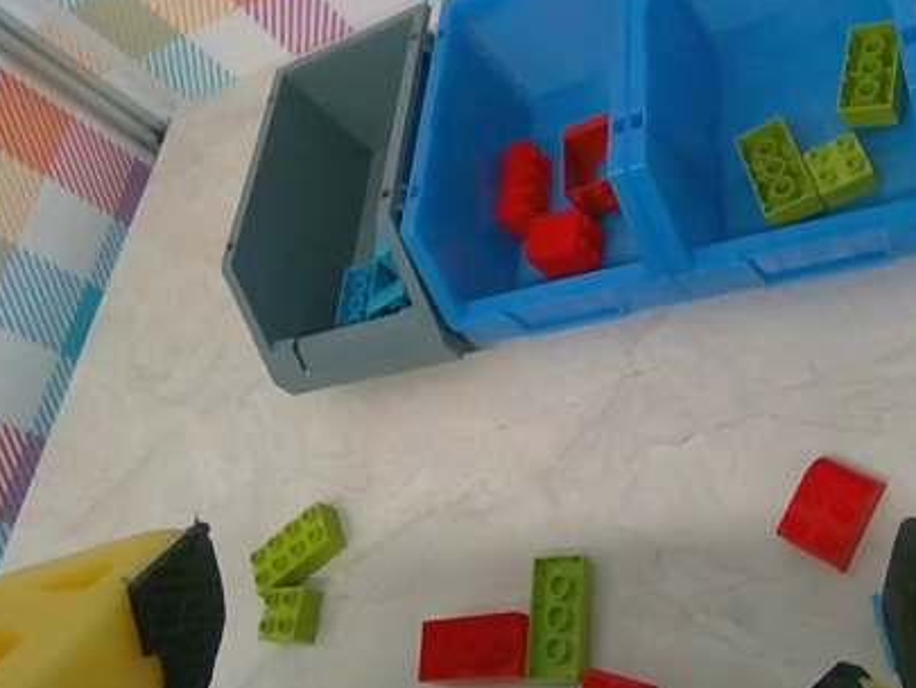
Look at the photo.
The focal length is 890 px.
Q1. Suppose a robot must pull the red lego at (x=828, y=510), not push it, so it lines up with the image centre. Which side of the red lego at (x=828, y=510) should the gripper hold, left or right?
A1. Left.

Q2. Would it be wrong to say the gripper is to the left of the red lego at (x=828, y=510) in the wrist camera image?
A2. No.

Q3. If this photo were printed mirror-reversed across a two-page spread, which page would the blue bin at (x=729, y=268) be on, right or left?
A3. Left.

